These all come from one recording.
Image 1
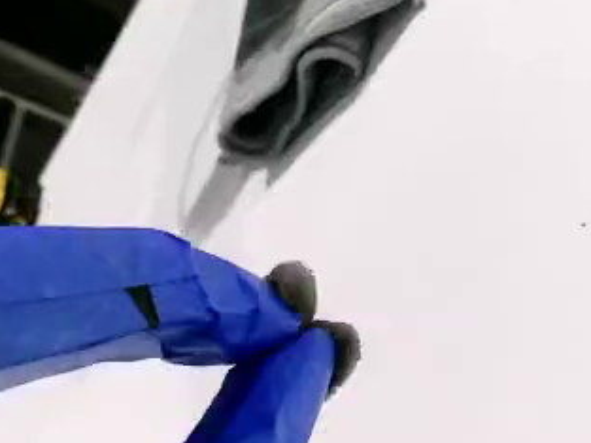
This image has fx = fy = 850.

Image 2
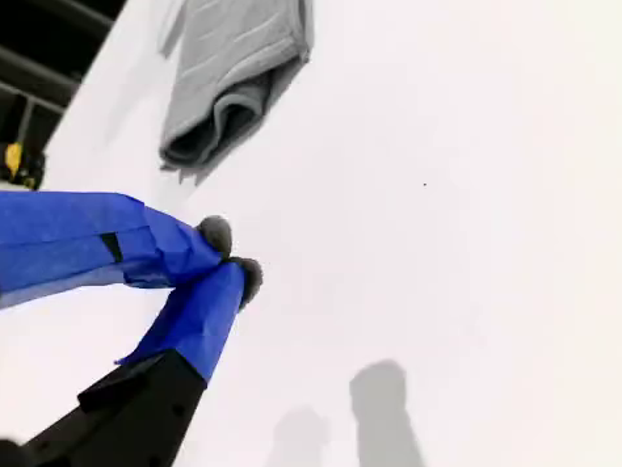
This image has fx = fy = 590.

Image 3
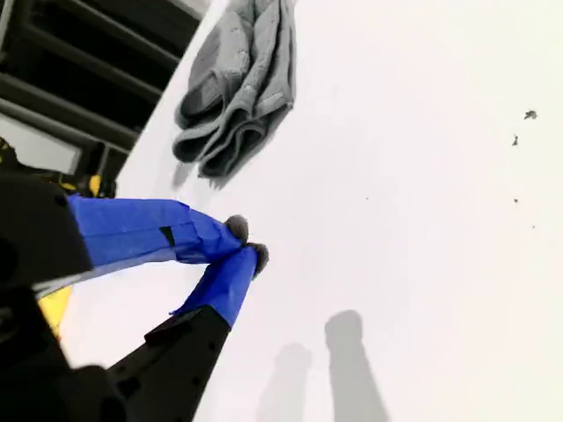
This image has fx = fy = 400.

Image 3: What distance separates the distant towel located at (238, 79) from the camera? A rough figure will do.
about 33 centimeters
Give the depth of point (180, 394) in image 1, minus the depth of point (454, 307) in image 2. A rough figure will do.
19 centimeters
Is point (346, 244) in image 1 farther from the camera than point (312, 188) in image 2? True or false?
true
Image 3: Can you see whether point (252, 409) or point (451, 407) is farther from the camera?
point (252, 409)
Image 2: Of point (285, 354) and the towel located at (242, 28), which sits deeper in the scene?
the towel located at (242, 28)
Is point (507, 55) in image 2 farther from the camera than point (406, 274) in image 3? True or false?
true
